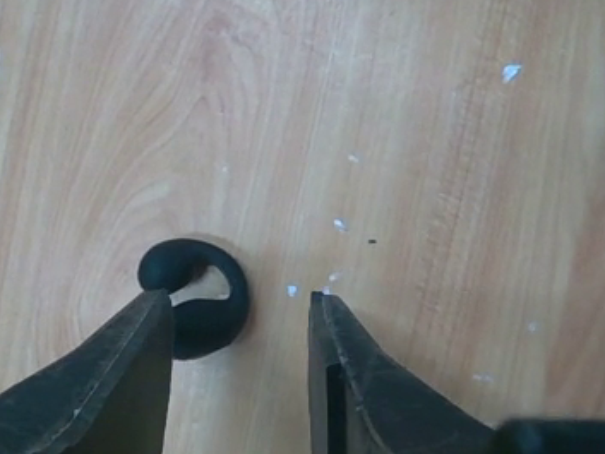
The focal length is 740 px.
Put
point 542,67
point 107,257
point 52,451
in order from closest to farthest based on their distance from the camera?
point 52,451 < point 542,67 < point 107,257

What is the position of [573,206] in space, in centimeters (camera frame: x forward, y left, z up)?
(15.3, -5.5, 0.4)

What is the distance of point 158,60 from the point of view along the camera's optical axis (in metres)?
0.169

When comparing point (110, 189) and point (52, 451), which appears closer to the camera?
point (52, 451)

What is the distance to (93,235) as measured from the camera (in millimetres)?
174

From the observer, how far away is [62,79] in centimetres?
17.4

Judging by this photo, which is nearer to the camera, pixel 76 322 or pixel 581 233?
pixel 581 233

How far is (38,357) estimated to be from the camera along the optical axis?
0.178 metres

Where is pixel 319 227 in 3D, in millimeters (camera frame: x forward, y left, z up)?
(163, -3, 0)

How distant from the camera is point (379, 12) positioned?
0.520ft

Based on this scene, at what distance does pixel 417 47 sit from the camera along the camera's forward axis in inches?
6.20

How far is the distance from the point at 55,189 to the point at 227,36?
0.182ft

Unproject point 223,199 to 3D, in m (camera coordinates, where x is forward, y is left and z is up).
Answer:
(0.167, 0.018, 0.006)

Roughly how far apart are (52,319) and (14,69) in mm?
62

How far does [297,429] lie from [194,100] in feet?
0.257

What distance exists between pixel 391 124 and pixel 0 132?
95mm

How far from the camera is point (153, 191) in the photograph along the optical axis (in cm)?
17.0

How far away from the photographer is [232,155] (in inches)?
6.55

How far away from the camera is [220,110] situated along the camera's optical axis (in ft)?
0.546

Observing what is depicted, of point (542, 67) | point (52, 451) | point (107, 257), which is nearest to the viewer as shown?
point (52, 451)

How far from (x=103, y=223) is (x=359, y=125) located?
0.211ft

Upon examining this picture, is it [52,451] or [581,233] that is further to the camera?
[581,233]
